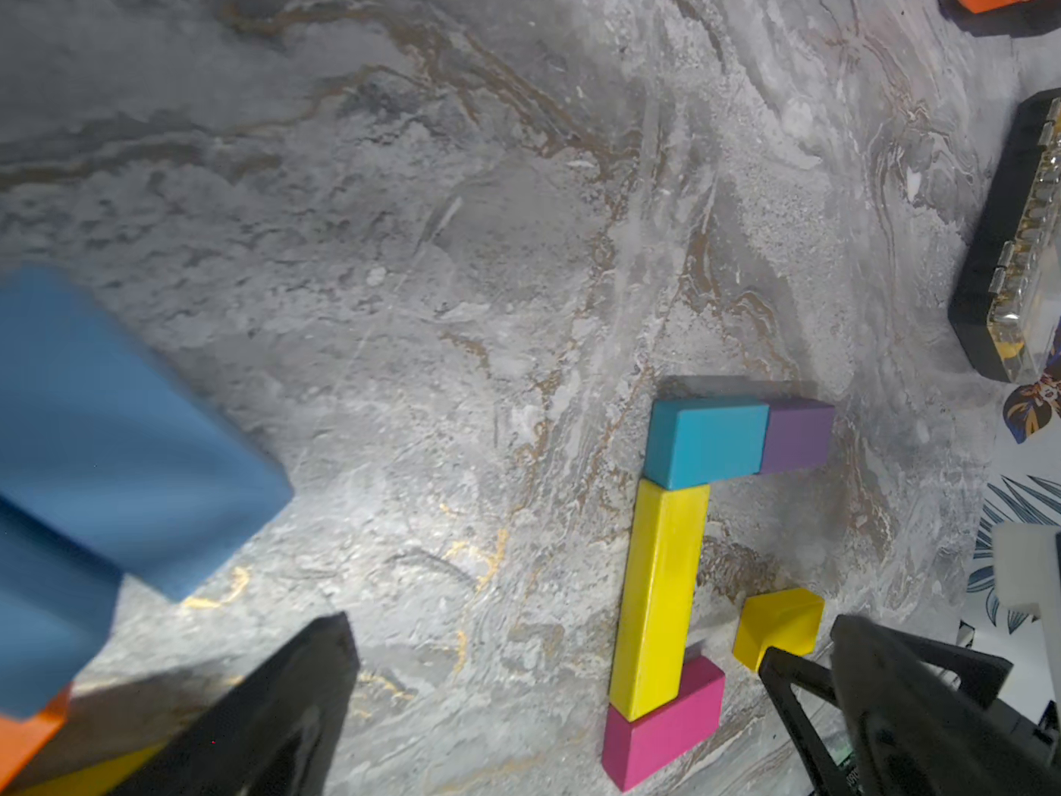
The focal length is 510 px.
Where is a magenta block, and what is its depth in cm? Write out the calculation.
Location: (646, 742)
Edges: (602, 759), (723, 679)
Size in pixels = √((723 − 602)² + (759 − 679)²) = 145 px
Actual size ≈ 6.3 cm
Distance from the camera = focal length × actual size / size in pixels = 510 × 6.3 / 145 = 22.2 cm
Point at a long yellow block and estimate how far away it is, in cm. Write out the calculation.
Location: (667, 540)
Edges: (641, 716), (673, 491)
Size in pixels = √((673 − 641)² + (716 − 491)²) = 227 px
Actual size ≈ 8.8 cm
Distance from the camera = focal length × actual size / size in pixels = 510 × 8.8 / 227 = 19.8 cm
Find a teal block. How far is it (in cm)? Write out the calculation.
Location: (707, 435)
Edges: (706, 398), (706, 483)
Size in pixels = 483 − 398 = 85 px
Actual size ≈ 3.3 cm
Distance from the camera = focal length × actual size / size in pixels = 510 × 3.3 / 85 = 19.8 cm
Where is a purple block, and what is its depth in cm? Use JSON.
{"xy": [798, 429], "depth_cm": 24.2}
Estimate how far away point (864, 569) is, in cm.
35.8
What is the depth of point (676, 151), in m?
0.187
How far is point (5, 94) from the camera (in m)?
0.089
